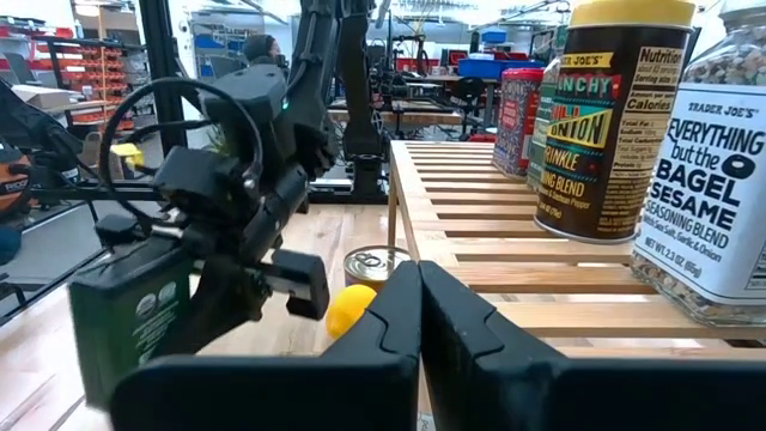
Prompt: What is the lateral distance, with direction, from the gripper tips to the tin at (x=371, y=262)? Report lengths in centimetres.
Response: 2.3 centimetres to the left

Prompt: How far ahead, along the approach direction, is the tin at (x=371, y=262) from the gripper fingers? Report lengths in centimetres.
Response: 29.7 centimetres

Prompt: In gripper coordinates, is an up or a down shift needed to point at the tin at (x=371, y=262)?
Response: down

